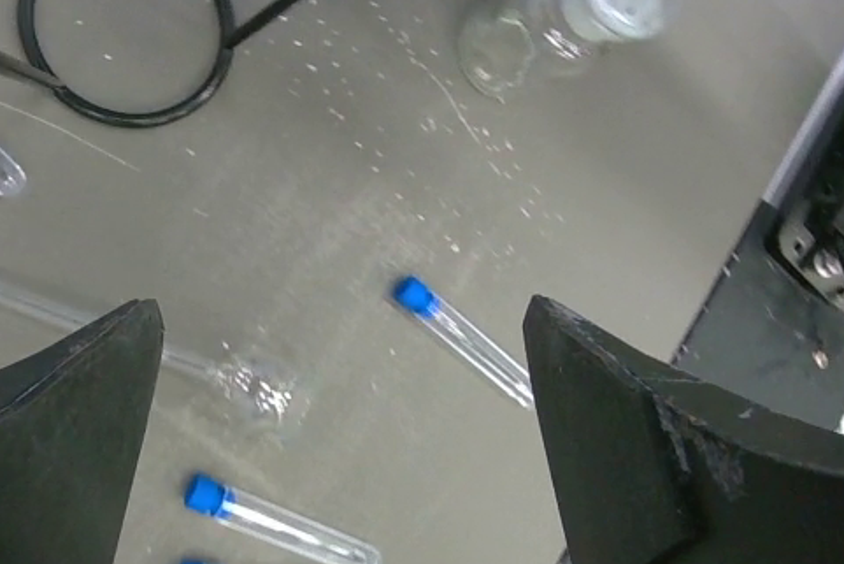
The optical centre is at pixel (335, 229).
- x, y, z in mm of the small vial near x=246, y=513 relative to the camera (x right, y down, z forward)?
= (-35, 113, 272)
